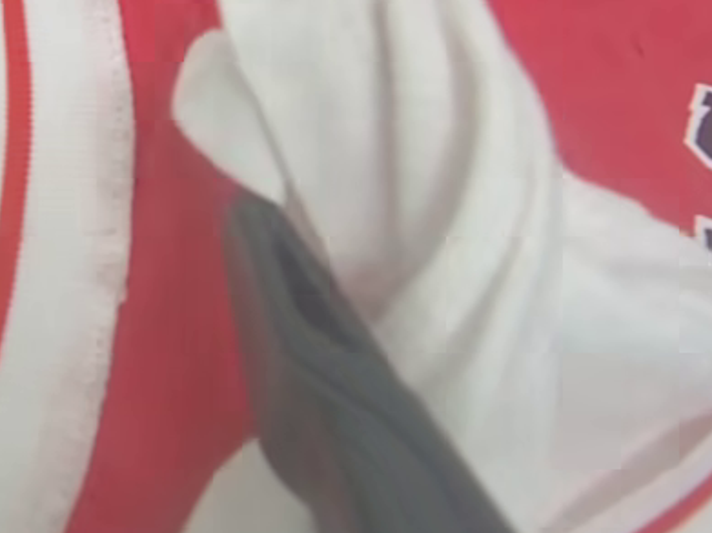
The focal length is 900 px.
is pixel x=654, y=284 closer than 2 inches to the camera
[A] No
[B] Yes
A
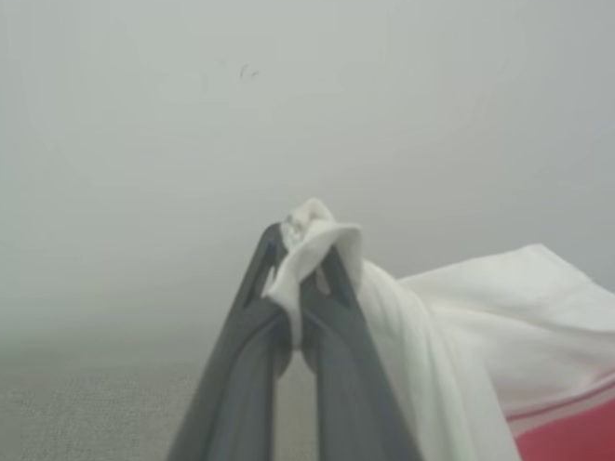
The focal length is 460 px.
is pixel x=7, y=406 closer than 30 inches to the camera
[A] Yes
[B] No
A
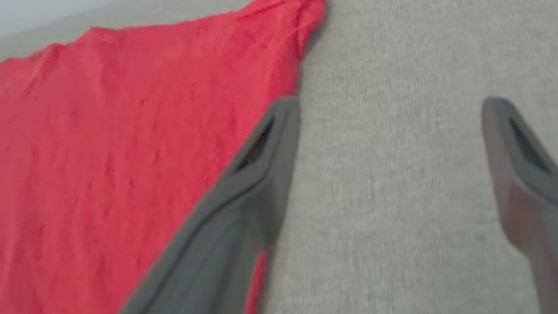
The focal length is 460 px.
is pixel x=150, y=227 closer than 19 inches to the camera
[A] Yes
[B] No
A
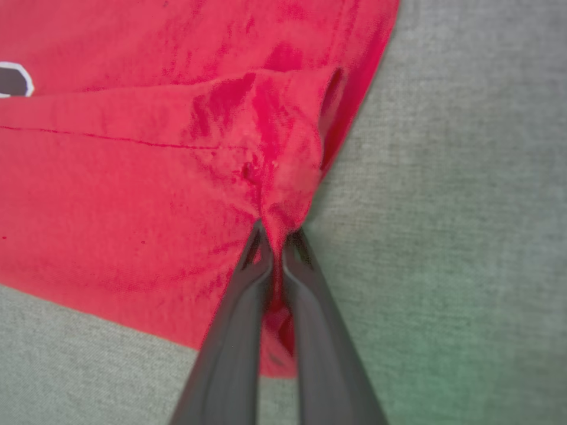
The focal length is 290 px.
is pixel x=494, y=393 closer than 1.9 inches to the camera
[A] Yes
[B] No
B
